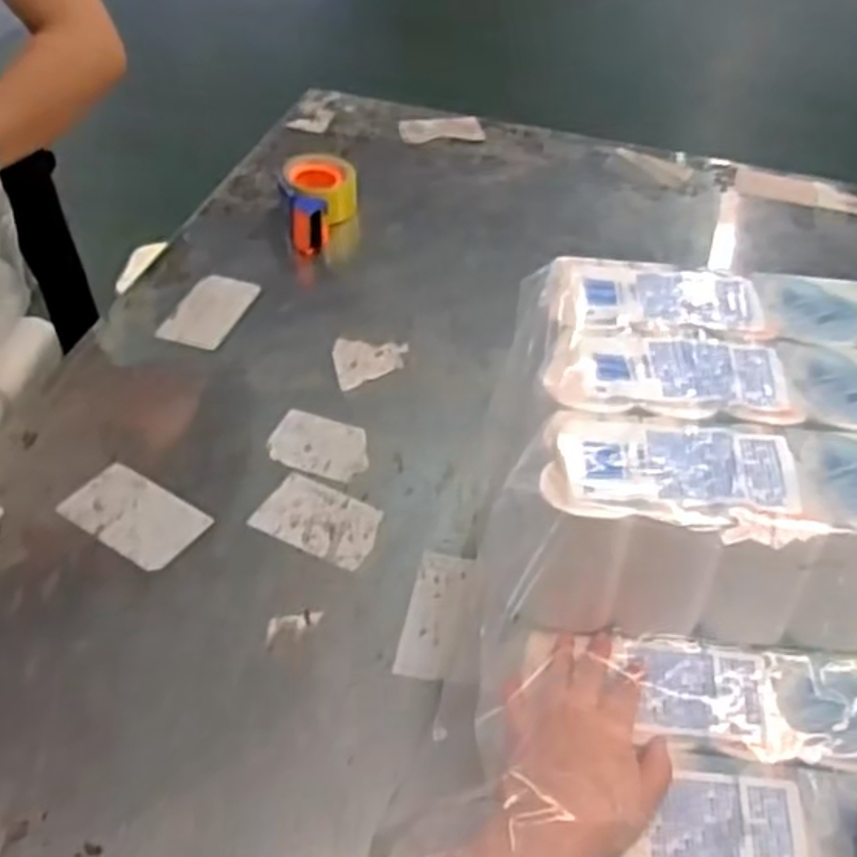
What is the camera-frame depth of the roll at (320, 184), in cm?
121.5
